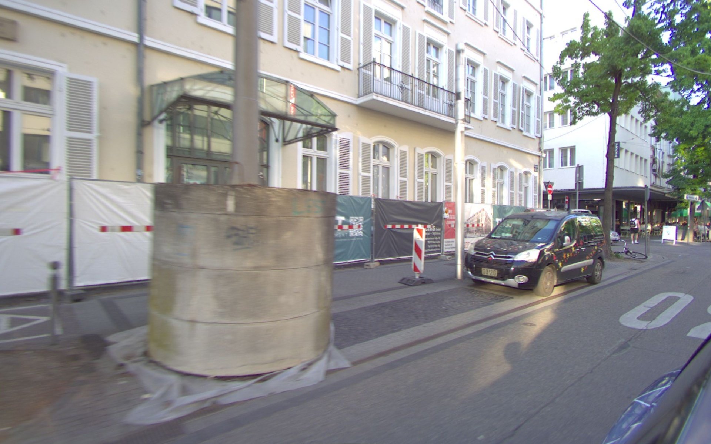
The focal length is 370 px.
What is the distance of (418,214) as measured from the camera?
12.0 metres

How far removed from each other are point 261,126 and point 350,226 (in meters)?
5.75

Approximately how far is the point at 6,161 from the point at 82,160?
1.10 meters

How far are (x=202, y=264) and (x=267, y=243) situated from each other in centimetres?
64

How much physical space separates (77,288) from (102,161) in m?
2.39

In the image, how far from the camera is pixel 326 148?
10914mm

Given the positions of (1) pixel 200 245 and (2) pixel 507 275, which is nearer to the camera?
(1) pixel 200 245

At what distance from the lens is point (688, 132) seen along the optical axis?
27.2 m

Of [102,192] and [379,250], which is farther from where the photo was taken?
[379,250]

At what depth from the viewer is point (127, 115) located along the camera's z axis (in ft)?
24.3

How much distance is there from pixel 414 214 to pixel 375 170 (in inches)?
74.4

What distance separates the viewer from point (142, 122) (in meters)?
7.52

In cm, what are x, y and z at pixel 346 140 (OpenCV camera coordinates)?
(-13, -223, 1093)

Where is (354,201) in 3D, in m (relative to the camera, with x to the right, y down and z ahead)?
(0.09, -0.42, 10.19)

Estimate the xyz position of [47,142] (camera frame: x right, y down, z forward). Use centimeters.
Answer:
(-557, -133, 675)

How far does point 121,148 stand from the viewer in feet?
24.0

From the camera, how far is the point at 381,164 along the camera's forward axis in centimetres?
1228

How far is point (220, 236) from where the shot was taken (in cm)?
354

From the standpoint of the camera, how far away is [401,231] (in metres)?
11.5

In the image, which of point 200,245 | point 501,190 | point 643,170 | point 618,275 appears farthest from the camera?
point 643,170

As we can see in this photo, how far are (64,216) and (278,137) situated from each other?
16.0 ft

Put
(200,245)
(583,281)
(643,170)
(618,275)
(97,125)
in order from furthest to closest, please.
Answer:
1. (643,170)
2. (618,275)
3. (583,281)
4. (97,125)
5. (200,245)

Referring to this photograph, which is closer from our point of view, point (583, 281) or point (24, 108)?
point (24, 108)
